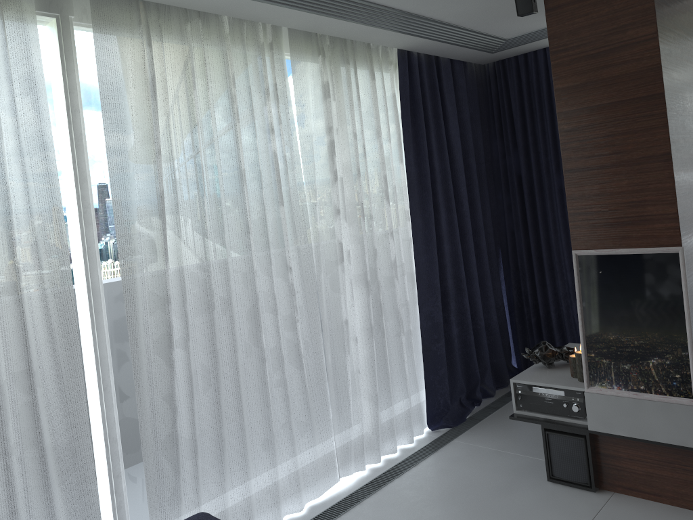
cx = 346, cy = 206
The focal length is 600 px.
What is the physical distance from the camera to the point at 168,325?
2588 millimetres

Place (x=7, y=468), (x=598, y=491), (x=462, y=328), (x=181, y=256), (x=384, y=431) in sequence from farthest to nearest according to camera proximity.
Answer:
(x=462, y=328)
(x=384, y=431)
(x=598, y=491)
(x=181, y=256)
(x=7, y=468)

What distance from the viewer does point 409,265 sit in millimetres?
3978

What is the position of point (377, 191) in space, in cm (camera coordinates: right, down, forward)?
(20, -10, 378)

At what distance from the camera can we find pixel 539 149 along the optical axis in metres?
4.59

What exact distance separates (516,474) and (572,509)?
0.44 m

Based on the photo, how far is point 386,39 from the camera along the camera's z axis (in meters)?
3.71

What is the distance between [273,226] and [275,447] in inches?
43.6

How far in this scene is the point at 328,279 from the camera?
343 centimetres

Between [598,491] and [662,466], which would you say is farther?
[598,491]

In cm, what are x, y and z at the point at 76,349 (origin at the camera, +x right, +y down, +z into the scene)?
(-108, 57, 239)

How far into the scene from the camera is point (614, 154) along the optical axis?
2826 millimetres

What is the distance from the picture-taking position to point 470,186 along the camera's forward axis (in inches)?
180

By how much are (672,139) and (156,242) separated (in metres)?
2.34

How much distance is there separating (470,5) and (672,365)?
2041 millimetres

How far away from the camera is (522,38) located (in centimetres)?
406

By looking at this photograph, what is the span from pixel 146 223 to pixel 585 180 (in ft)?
6.83

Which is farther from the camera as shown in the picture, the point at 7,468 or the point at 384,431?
the point at 384,431

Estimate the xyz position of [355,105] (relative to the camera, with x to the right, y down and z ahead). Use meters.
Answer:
(0.06, -0.62, 3.70)

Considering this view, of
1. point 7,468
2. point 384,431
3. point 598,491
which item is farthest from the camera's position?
point 384,431

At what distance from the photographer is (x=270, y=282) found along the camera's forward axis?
3076 millimetres

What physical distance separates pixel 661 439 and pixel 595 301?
67 centimetres

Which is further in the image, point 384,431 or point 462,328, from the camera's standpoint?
point 462,328
